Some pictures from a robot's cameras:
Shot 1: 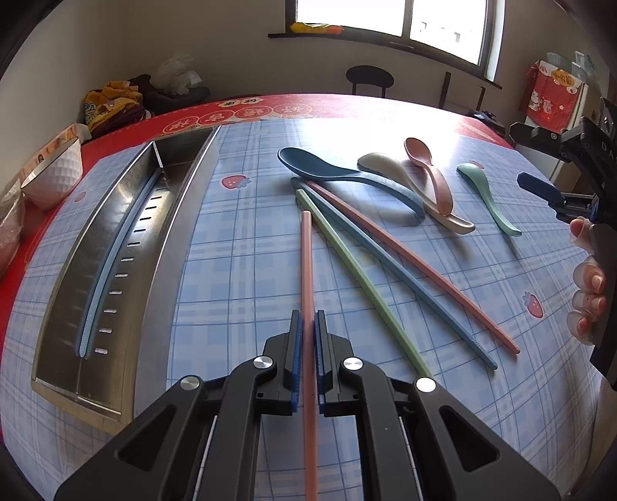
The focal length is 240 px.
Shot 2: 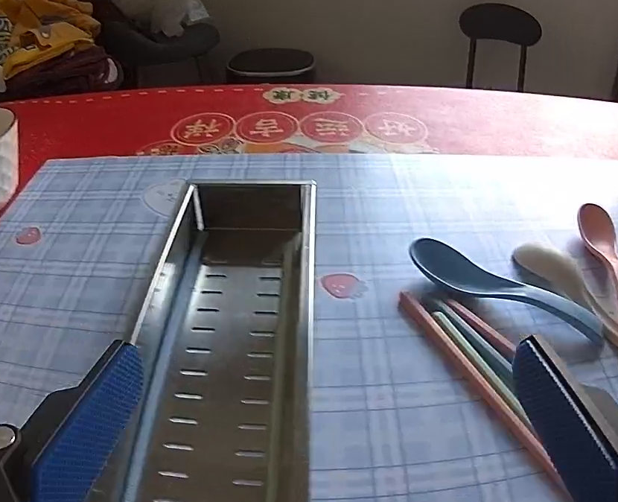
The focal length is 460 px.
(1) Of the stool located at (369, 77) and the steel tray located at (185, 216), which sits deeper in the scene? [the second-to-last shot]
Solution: stool
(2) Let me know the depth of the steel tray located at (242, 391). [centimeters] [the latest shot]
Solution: 23.8
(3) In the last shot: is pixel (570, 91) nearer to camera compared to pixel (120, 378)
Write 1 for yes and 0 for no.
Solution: 0
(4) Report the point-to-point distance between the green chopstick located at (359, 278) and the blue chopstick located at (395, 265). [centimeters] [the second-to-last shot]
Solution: 2.7
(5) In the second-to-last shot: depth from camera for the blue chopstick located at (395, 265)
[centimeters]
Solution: 15.0
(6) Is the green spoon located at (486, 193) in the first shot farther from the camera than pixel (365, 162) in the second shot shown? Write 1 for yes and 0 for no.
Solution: 0
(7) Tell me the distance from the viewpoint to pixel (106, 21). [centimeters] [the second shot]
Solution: 85.5
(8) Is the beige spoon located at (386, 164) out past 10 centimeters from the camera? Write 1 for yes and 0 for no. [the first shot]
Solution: 1
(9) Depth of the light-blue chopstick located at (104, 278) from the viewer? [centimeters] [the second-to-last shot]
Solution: 13.6
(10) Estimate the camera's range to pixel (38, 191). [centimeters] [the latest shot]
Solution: 39.2
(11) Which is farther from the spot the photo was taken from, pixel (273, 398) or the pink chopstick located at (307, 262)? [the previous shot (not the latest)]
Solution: pink chopstick located at (307, 262)
